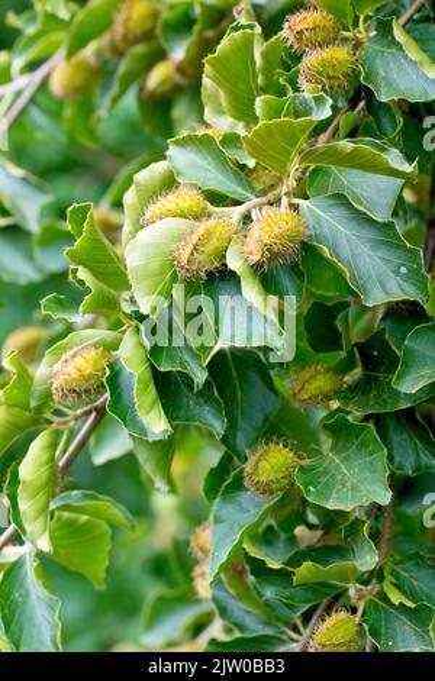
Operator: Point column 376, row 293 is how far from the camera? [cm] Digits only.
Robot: 67.2
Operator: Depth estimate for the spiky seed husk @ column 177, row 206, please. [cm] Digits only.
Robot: 67.0
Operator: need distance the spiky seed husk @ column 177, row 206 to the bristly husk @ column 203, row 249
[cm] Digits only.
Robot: 2.2
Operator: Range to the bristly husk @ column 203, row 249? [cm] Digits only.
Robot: 65.8
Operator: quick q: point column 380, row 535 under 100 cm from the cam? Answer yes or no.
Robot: yes
